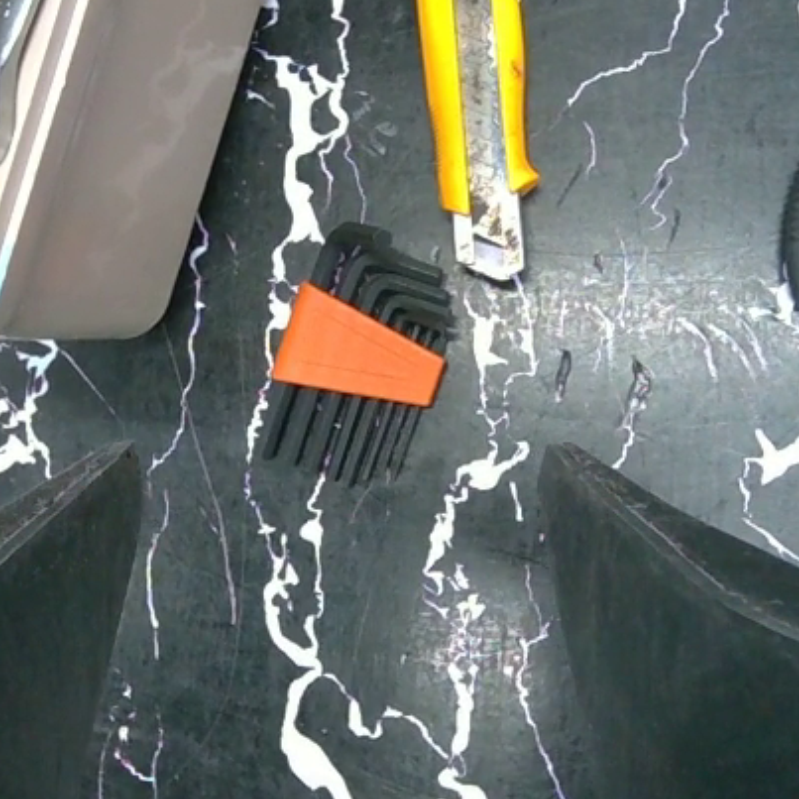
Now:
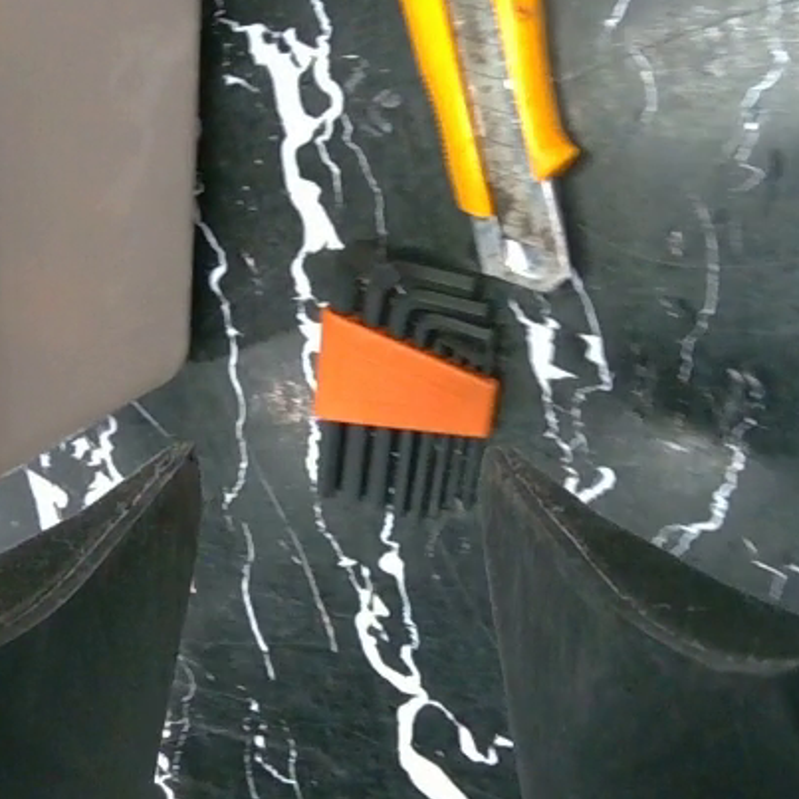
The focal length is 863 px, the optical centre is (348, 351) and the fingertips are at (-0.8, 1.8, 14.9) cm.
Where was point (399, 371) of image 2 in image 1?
[362, 341]
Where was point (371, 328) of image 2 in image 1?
[344, 301]
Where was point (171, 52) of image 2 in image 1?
[221, 64]
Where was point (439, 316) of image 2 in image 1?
[406, 296]
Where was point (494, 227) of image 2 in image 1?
[469, 225]
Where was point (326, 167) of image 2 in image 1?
[322, 174]
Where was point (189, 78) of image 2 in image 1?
[231, 87]
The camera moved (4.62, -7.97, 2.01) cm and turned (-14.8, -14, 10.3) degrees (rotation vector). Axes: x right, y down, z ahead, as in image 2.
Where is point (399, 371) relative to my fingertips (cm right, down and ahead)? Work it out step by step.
In image 1: (362, 341)
Lens distortion: small
With the camera's turn undone = (362, 341) rotated by (14.8, 14, -10.3) degrees = (560, 85)
Shift in y = 85 - 371 = -286 px
Pixels from centre = 85 - 351 = -266 px
Depth = (focal length * move down - pixels from centre * move ahead) / shift = (863 * (-7.97) - (-266) * 2.01) / (-286) = (-6878.11 - (-534.66)) / (-286) = -6343.45 / (-286) = 22.2 cm
Right of the camera = (x - centre x) * depth / focal length = (399 - 348) * 22.2 / 863 = 1.3 cm
Down from the camera = (y - centre y) * depth / focal length = (371 - 351) * 22.2 / 863 = 0.5 cm
Offset = (right, down, depth) - fingertips = (1.3, 0.5, 22.2) - (-0.8, 1.8, 14.9) = (2.1, -1.3, 7.3) cm
Between the fingers? no
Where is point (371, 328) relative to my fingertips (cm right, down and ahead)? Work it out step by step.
In image 1: (344, 301)
Lens distortion: small
With the camera's turn undone = (344, 301) rotated by (14.8, 14, -10.3) degrees = (533, 45)
Shift in y = 45 - 328 = -283 px
Pixels from centre = 45 - 351 = -306 px
Depth = (focal length * move down - pixels from centre * move ahead) / shift = (863 * (-7.97) - (-306) * 2.01) / (-283) = (-6878.11 - (-615.06)) / (-283) = -6263.05 / (-283) = 22.1 cm
Right of the camera = (x - centre x) * depth / focal length = (371 - 348) * 22.1 / 863 = 0.6 cm
Down from the camera = (y - centre y) * depth / focal length = (328 - 351) * 22.1 / 863 = -0.6 cm
Offset = (right, down, depth) - fingertips = (0.6, -0.6, 22.1) - (-0.8, 1.8, 14.9) = (1.4, -2.4, 7.2) cm
Between the fingers? no
